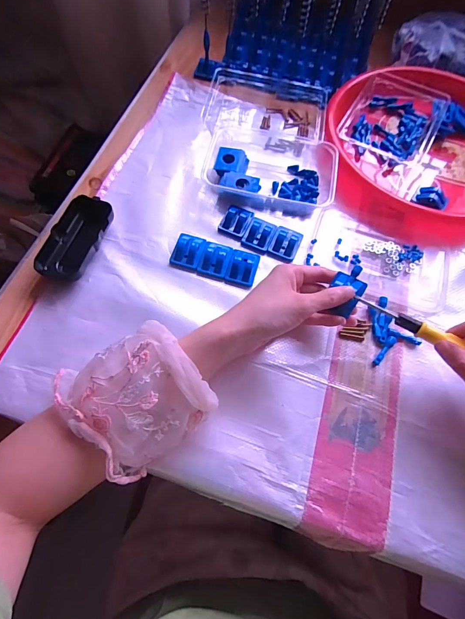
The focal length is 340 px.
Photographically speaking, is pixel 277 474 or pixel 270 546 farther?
pixel 270 546

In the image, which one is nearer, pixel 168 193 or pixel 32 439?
pixel 32 439

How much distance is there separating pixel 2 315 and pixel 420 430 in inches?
17.75

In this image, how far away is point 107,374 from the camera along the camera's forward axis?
269 millimetres

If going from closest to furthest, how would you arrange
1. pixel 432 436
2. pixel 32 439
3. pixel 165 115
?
pixel 32 439
pixel 432 436
pixel 165 115

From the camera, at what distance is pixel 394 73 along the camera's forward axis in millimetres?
548

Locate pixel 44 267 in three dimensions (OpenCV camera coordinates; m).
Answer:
(-0.210, -0.047, 0.376)

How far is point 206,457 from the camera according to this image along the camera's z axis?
31.3 cm

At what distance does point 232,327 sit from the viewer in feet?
0.99

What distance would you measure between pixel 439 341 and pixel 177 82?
531 mm

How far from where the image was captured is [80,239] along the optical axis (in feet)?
1.33

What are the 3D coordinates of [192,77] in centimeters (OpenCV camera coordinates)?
(-6.6, -37.9, 55.1)

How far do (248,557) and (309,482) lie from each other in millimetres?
191

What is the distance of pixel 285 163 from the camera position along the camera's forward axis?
1.617 feet

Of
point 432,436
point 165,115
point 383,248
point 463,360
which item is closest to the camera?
point 463,360

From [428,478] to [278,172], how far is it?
0.41m

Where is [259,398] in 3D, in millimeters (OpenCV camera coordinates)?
(27, 90, 343)

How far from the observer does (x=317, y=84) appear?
1.822ft

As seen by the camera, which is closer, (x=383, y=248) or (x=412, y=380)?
(x=412, y=380)

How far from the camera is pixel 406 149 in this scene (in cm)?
50.1

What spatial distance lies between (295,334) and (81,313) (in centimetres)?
23.7

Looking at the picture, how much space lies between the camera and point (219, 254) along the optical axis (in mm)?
400

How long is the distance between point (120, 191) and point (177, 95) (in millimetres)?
209
